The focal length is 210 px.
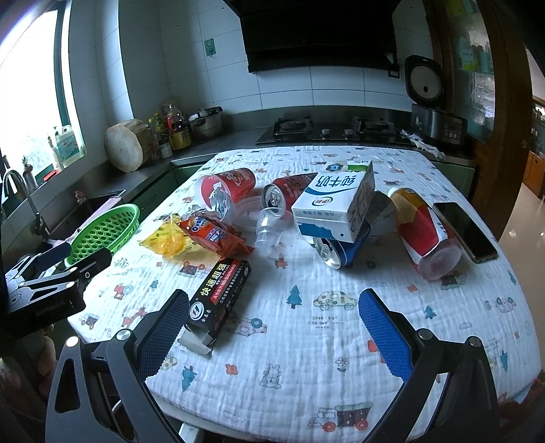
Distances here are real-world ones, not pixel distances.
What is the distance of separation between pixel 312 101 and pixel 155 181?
1.01 metres

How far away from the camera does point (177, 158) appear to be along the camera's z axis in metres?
0.95

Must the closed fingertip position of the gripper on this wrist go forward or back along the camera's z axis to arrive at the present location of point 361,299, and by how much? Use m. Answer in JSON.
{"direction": "back", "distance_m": 0.024}

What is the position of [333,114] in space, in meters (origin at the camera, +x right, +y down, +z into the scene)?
(0.378, -0.722, 1.108)

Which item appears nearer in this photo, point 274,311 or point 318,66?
point 274,311

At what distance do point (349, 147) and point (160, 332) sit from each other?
75.1cm

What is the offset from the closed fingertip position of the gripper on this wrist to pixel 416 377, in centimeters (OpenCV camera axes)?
(4.5, 1.0, -8.7)

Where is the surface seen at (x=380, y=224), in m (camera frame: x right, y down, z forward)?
(0.135, -0.009, 0.237)

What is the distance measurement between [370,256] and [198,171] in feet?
1.95

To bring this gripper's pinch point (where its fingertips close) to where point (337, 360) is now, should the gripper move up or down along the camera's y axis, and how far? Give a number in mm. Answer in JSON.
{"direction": "down", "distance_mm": 89}

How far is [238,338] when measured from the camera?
205mm

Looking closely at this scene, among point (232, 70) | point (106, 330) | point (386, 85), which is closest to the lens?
point (106, 330)

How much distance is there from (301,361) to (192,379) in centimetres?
11.5

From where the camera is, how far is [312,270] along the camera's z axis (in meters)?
0.27

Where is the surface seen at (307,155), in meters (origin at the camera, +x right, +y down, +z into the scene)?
(0.113, -0.241, 0.625)

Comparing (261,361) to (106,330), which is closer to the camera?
(261,361)

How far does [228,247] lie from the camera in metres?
0.26

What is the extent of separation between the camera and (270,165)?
0.59 meters

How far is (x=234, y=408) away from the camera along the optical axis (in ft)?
0.47

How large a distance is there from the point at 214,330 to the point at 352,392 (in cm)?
15.6

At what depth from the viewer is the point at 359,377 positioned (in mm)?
151

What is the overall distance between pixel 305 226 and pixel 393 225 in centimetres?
13.0

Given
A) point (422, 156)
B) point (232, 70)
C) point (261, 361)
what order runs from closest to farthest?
point (261, 361) < point (422, 156) < point (232, 70)

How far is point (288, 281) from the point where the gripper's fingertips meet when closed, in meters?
0.14

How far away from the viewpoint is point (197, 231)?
25.3cm

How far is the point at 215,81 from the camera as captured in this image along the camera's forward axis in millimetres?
1083

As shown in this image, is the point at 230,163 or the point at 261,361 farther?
the point at 230,163
